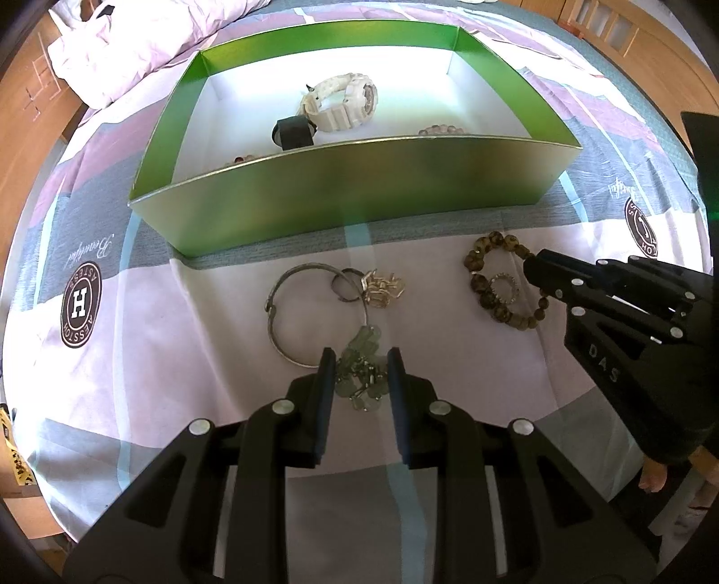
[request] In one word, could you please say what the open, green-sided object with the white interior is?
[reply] Box
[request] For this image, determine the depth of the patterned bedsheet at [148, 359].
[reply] Approx. 14.3 cm.
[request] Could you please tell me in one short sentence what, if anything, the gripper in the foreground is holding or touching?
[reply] The gripper's jaws are at a cluster of pale green beads, and appear to be holding or touching it.
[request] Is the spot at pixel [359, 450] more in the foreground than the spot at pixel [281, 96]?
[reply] Yes.
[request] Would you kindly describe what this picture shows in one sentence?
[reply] Black gripper jaws reach toward jewelry laid out on a striped, patterned cloth, in front of an open green box with a white interior that holds a few more items.
